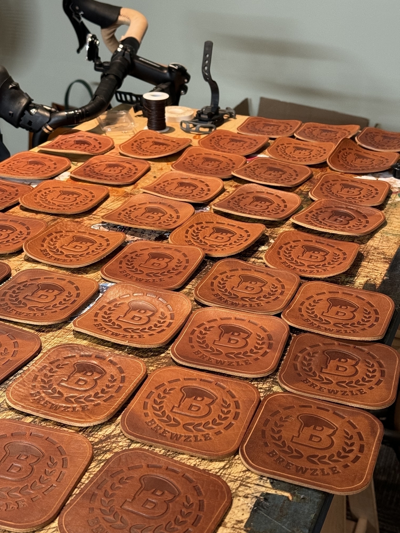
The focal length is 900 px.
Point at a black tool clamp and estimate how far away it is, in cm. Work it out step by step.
Pixel: (211, 111)
Edges: (206, 133), (211, 41)
Size in pixels = √((211 - 206)² + (133 - 41)²) = 92 px
Actual size ≈ 13.2 cm
Depth = focal length · actual size / size in pixels = 900 · 13.2 / 92 = 129.1 cm
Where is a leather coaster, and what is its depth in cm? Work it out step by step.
Pixel: (312, 443)
Edges: (247, 431), (376, 455)
Size in pixels = √((376 - 247)² + (455 - 431)²) = 131 px
Actual size ≈ 10.5 cm
Depth = focal length · actual size / size in pixels = 900 · 10.5 / 131 = 72.1 cm
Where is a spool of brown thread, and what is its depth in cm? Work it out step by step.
Pixel: (156, 111)
Edges: (153, 91), (159, 133)
Size in pixels = √((159 - 153)² + (133 - 91)²) = 42 px
Actual size ≈ 5.8 cm
Depth = focal length · actual size / size in pixels = 900 · 5.8 / 42 = 124.3 cm
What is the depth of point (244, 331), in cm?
82.2
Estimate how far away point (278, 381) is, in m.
0.773
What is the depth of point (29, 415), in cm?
75.4
